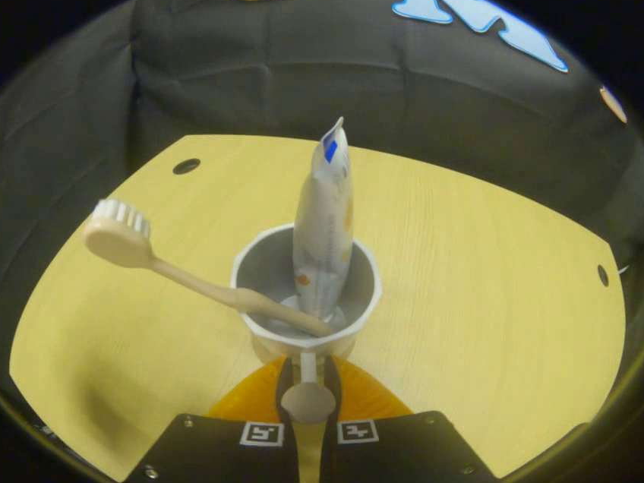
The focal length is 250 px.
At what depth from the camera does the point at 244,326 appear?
190 millimetres

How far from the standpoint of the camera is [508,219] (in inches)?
12.50

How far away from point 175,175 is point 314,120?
32.9 centimetres

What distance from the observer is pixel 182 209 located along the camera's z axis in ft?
0.944

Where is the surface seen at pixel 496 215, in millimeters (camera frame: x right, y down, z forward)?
(283, -53, 321)

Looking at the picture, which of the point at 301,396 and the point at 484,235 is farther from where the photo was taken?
the point at 484,235

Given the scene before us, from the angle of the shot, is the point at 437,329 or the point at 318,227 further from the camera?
the point at 437,329

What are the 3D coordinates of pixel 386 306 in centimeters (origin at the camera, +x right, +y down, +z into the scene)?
(6.0, 6.6, 21.1)

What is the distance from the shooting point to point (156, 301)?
19.9 cm

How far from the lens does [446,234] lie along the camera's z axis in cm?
28.8

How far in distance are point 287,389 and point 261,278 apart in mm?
81

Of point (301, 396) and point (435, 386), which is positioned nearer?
point (301, 396)

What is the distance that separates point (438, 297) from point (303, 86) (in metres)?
0.521

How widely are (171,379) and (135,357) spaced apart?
49mm

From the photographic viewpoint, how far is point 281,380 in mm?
100

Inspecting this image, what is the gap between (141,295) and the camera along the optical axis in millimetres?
201

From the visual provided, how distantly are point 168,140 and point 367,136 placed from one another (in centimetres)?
61.5

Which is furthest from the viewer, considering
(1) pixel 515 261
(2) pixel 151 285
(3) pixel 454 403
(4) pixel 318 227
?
(1) pixel 515 261

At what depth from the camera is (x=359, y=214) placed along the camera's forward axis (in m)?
0.295

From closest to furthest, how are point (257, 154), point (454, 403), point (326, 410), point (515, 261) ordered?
point (326, 410) → point (454, 403) → point (515, 261) → point (257, 154)

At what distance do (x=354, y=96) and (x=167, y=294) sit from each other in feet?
1.689

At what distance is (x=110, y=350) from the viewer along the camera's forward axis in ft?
0.500

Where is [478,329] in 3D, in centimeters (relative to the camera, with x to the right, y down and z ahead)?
(16.2, 9.8, 19.6)
